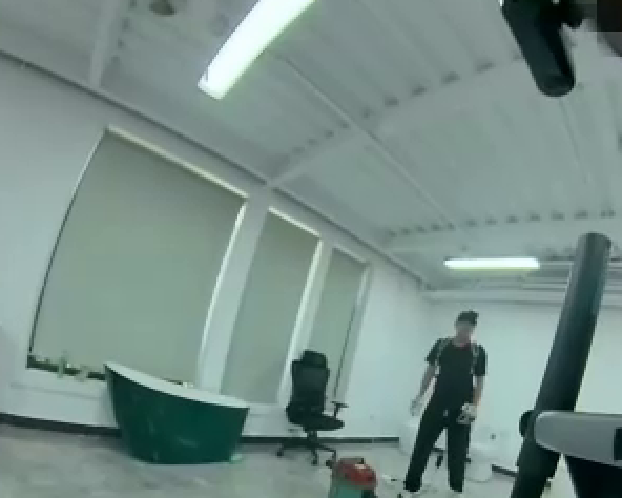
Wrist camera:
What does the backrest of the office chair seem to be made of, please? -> The backrest seems to be made of black mesh fabric on a plastic frame.
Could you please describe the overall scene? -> This is a tilted view of a white-walled room with tall windows covered by pale blinds. A person in dark clothes stands toward the right, with an office chair and a dark green tub along the wall to the left. Dark, tube-like equipment is visible close to the camera on the right.
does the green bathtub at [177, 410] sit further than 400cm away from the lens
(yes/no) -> No
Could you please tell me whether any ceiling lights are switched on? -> Yes, the ceiling lights are switched on.
